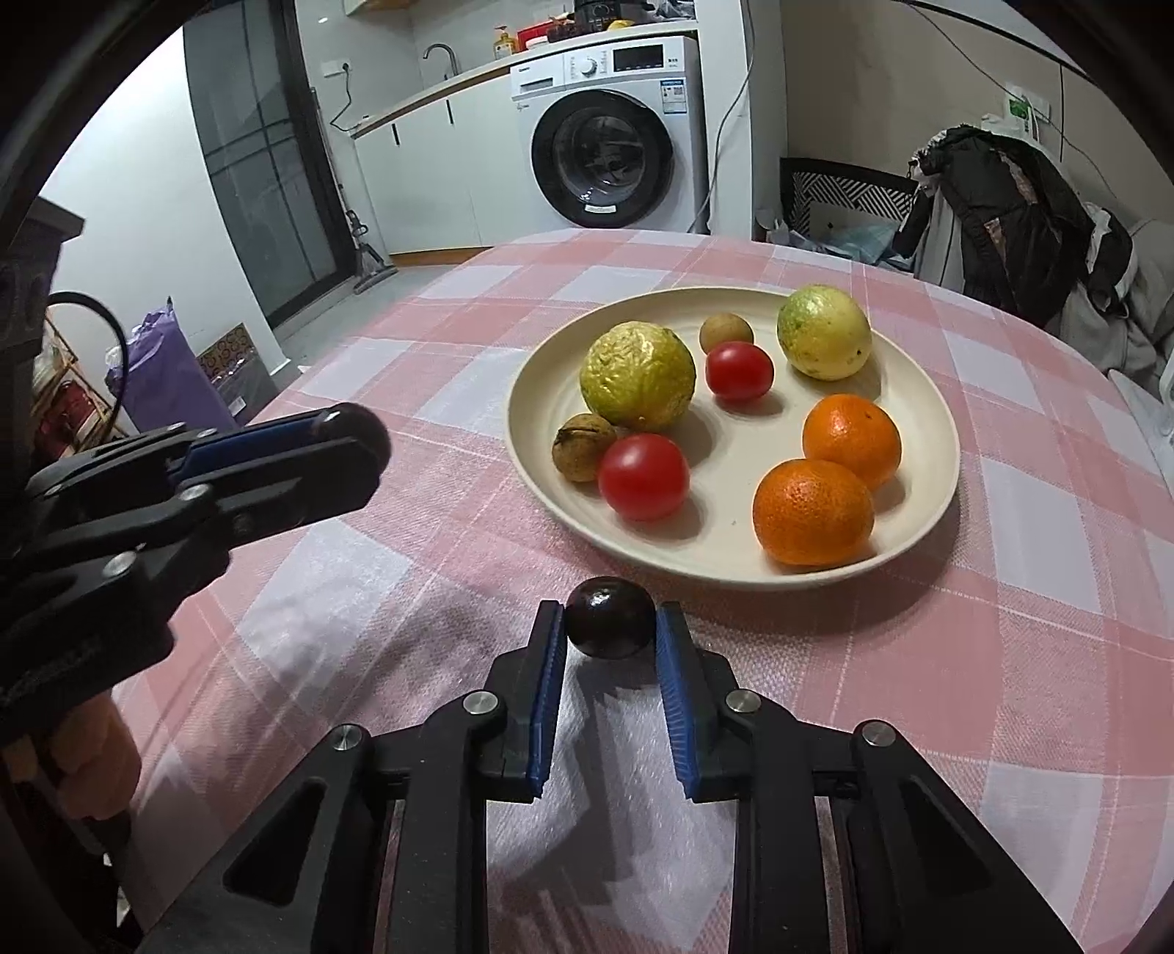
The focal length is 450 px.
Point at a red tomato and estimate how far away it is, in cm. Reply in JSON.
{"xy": [642, 468], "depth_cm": 14.3}
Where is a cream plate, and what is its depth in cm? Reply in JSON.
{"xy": [706, 541], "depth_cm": 15.0}
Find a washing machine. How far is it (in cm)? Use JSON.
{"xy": [609, 120], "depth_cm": 110.1}
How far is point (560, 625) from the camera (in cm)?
10.8
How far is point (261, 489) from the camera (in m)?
0.07
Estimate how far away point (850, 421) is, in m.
0.14
